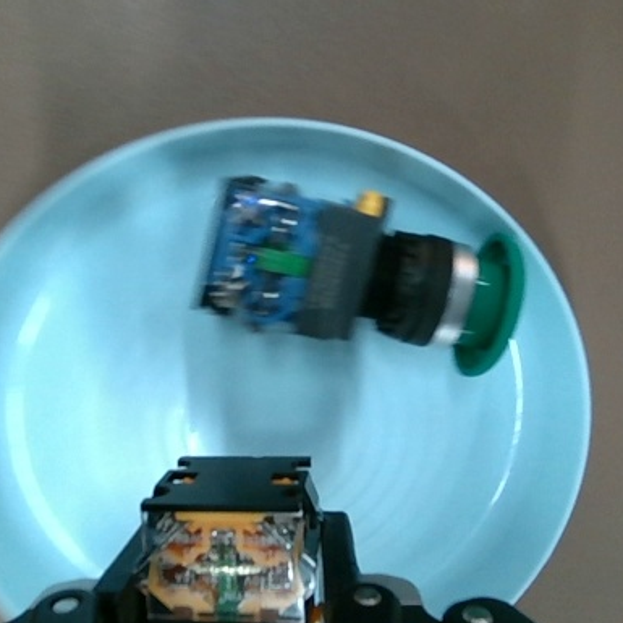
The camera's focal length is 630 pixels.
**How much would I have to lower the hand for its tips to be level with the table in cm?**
3.8 cm

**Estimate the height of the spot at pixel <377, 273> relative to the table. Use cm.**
2.6 cm

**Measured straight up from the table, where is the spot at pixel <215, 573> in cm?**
7.4 cm

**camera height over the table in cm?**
18.0 cm

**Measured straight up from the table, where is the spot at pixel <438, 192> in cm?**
1.6 cm

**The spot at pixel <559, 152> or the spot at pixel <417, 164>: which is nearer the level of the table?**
The spot at pixel <559, 152>

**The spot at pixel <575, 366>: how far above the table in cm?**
2.1 cm

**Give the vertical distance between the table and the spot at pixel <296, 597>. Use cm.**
7.7 cm

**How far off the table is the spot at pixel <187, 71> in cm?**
0.0 cm

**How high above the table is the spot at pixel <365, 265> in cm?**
3.0 cm

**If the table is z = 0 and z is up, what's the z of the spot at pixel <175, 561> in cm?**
7.4 cm

